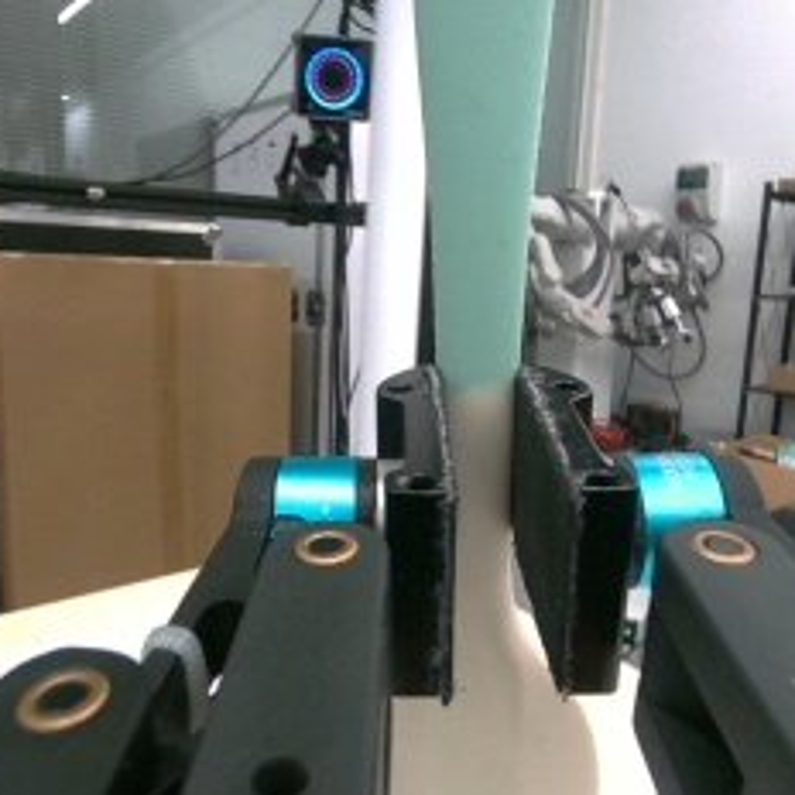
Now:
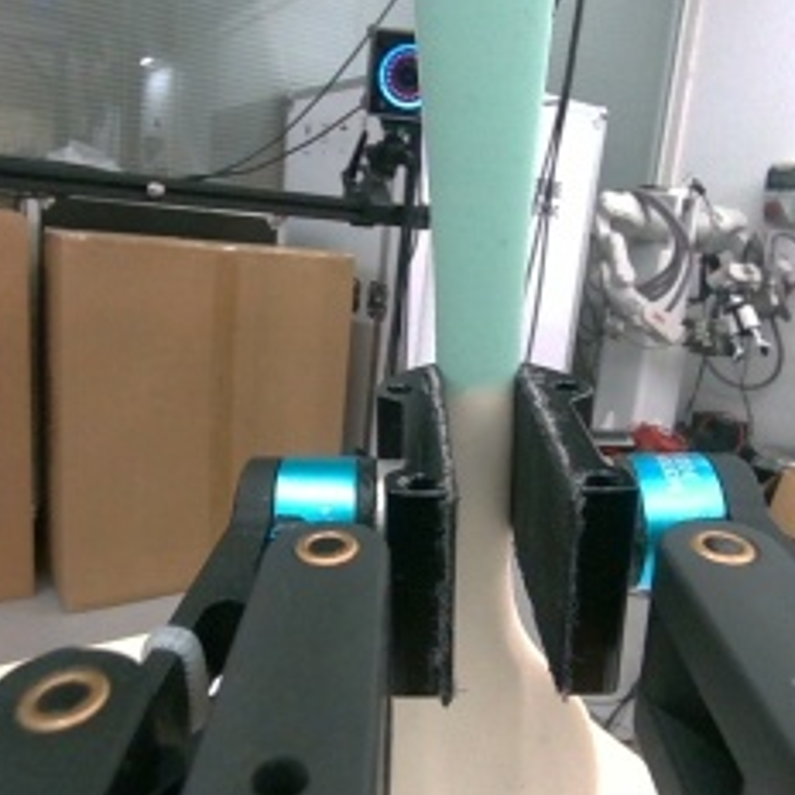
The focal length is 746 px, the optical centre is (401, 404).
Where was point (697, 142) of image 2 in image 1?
[610, 148]
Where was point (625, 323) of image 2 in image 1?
[556, 321]
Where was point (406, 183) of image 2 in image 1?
[336, 181]
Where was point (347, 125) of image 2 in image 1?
[276, 132]
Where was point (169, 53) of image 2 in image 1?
[91, 84]
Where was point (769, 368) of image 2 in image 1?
[693, 356]
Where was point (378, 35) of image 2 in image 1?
[303, 41]
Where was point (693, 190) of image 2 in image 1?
[610, 192]
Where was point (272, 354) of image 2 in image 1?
[215, 365]
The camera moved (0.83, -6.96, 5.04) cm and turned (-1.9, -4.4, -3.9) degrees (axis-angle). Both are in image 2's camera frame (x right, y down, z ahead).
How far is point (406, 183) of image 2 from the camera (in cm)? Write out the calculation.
In image 1: (336, 181)
Lens distortion: small
Without the rotation = (336, 181) rotated by (1.9, 4.4, 3.9) degrees = (409, 152)
Shift in y = 152 − 183 = -31 px
Pixels from centre = 152 − 404 = -252 px
Depth = (focal length × move down − pixels from centre × move ahead) ÷ shift = (746 × (-6.96) − (-252) × 5.04) ÷ (-31) = (-5192.16 − (-1270.08)) ÷ (-31) = -3922.08 ÷ (-31) = 126.5 cm
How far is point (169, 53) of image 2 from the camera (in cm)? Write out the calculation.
In image 1: (91, 84)
Lens distortion: small
Without the rotation = (91, 84) rotated by (1.9, 4.4, 3.9) degrees = (175, 45)
Shift in y = 45 − 53 = -8 px, too small to triangulate
Depth ≈ 249.2 cm
